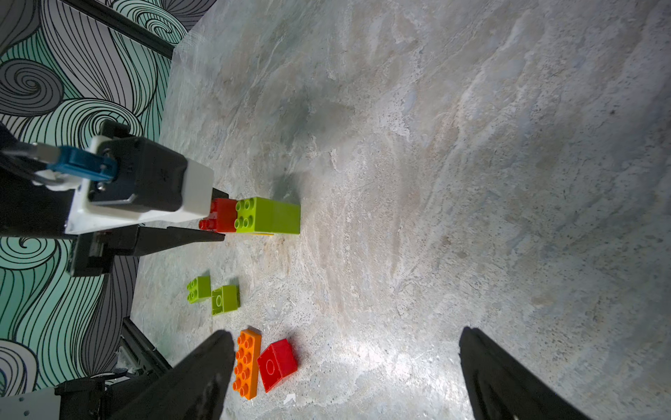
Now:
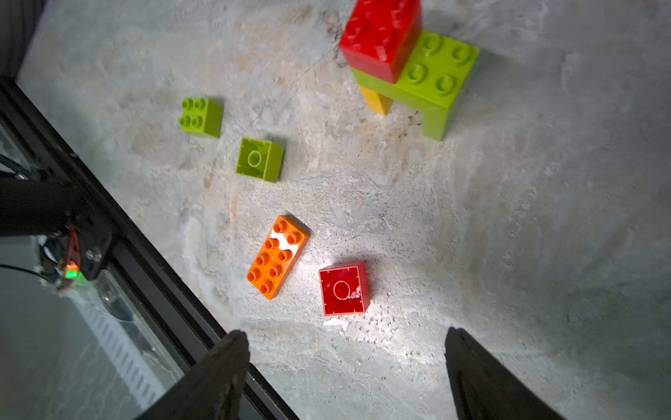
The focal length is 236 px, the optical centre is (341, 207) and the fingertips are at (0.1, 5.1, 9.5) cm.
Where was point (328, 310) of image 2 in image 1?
[267, 387]
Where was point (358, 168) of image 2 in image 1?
[270, 274]
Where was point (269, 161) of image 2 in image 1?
[224, 298]
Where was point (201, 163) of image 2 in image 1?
[206, 317]
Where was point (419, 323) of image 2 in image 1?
[329, 369]
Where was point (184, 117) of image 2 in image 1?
[189, 294]
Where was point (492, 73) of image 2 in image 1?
[306, 182]
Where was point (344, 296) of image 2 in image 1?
[272, 371]
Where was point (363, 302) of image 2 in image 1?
[281, 369]
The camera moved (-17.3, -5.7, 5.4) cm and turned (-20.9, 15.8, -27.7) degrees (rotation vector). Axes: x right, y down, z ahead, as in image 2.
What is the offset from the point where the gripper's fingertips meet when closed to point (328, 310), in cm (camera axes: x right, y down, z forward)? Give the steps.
Match in image 1: (267, 387)
Lens distortion: small
With the camera's turn undone = (267, 387) rotated by (20.9, -15.8, 27.7) degrees = (149, 231)
Shift in x = 149 - 328 = -179 px
Pixels from centre = 149 - 341 = -192 px
Depth = (focal length × move right - pixels from centre × move ahead) / shift = (236 × (-17.3) - (-192) × 5.4) / (-179) = (-4082.8 - (-1036.8)) / (-179) = -3046 / (-179) = 17.0 cm
Right of the camera ≈ -0.9 cm
Down from the camera ≈ 6.9 cm
From the fingertips = (right, down, depth) - fingertips = (-0.9, 6.9, 17.0) - (0.1, 5.1, 9.5) = (-1.0, 1.8, 7.5) cm
Is that point where the fingertips would close? no
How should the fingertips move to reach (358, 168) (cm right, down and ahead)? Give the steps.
Match in image 1: (270, 274)
Lens distortion: small
With the camera's turn undone = (270, 274) rotated by (20.9, -15.8, 27.7) degrees = (188, 129)
Shift in x = 188 - 358 = -170 px
Pixels from centre = 188 - 341 = -153 px
Depth = (focal length × move right - pixels from centre × move ahead) / shift = (236 × (-17.3) - (-153) × 5.4) / (-170) = (-4082.8 - (-826.2)) / (-170) = -3256.6 / (-170) = 19.2 cm
Right of the camera ≈ 1.4 cm
Down from the camera ≈ -3.0 cm
From the fingertips = (right, down, depth) - fingertips = (1.4, -3.0, 19.2) - (0.1, 5.1, 9.5) = (1.3, -8.1, 9.7) cm
Is that point where the fingertips would close? no
